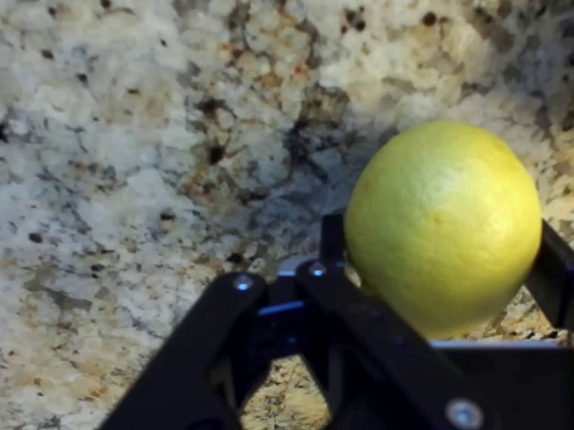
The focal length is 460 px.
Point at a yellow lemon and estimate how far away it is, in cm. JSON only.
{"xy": [442, 221], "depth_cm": 12.6}
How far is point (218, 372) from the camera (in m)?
0.088
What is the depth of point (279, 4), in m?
0.140
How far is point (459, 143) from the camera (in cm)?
13.5
